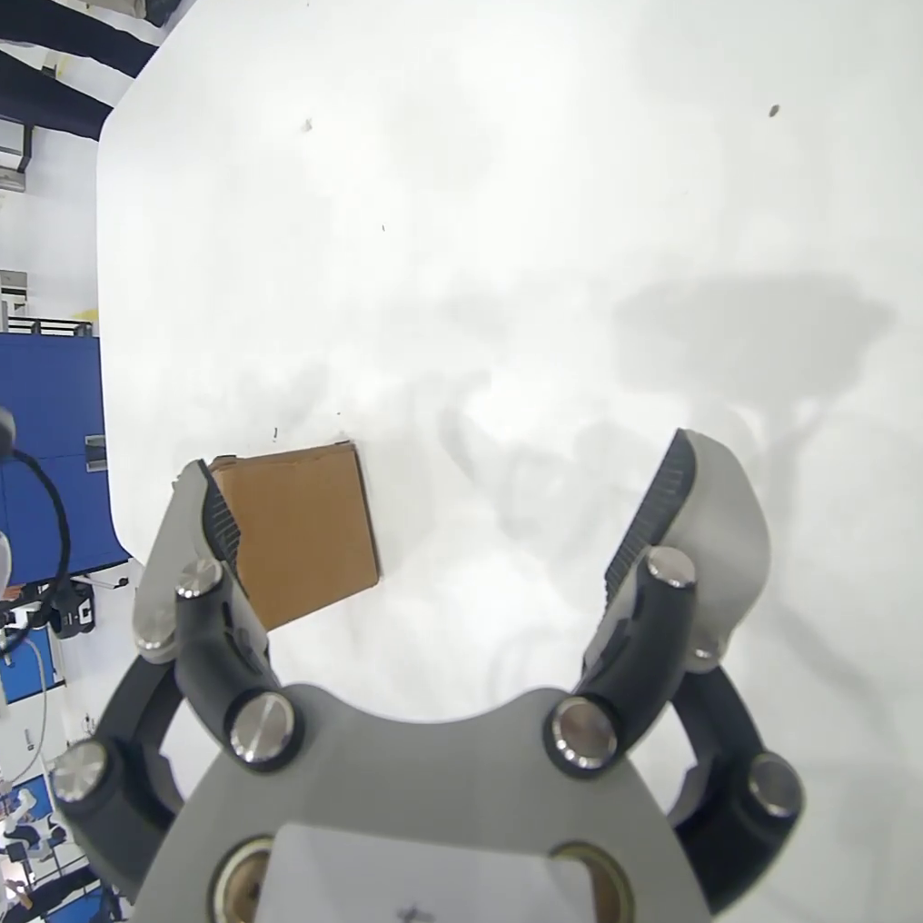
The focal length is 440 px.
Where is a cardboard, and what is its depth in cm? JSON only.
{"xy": [297, 506], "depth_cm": 22.4}
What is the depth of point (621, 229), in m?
0.162
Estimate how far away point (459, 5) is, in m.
0.199
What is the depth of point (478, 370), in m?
0.205
